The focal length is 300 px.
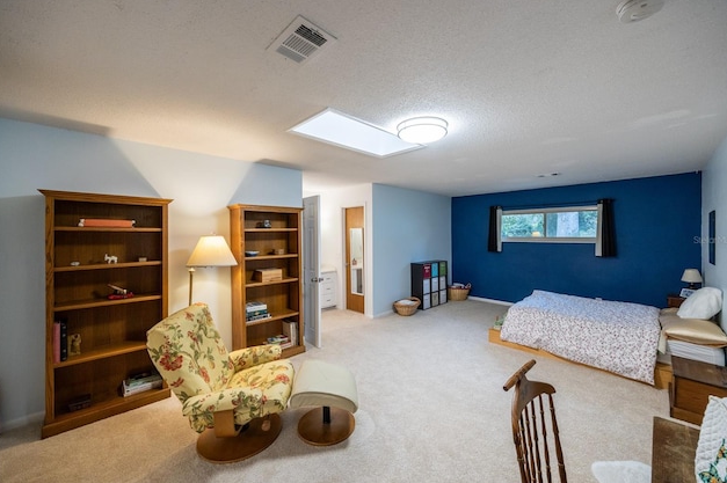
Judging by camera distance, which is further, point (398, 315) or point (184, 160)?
point (398, 315)

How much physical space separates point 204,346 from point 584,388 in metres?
3.48

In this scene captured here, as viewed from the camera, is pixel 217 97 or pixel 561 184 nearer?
pixel 217 97

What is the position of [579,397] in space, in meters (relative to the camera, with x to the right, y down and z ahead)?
(1.97, 1.43, 2.71)

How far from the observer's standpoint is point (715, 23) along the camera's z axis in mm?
1283

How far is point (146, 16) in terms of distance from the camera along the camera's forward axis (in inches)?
48.4

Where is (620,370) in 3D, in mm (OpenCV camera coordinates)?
(2655, 1326, 3061)

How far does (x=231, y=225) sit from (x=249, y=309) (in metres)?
1.01

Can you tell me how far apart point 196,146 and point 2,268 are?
1730 mm

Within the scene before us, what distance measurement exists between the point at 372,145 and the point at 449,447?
2886 millimetres

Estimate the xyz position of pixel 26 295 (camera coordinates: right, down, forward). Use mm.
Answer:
(-2672, 430, 2353)

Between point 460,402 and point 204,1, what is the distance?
316 cm

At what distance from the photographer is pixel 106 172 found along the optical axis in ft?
8.79

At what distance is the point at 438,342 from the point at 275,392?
2.62 metres

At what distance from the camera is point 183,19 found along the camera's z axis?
124 cm

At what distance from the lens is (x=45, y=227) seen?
2.20m

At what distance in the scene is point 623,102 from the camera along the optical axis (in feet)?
6.61

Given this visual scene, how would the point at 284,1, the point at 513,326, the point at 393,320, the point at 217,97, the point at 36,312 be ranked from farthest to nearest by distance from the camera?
the point at 393,320 > the point at 513,326 > the point at 36,312 > the point at 217,97 > the point at 284,1

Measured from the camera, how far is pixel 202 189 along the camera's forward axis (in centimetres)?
326

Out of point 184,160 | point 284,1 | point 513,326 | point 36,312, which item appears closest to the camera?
point 284,1

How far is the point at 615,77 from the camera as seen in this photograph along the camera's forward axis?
1698mm

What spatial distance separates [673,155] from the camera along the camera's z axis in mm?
3378

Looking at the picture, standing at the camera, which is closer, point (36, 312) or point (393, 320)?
point (36, 312)
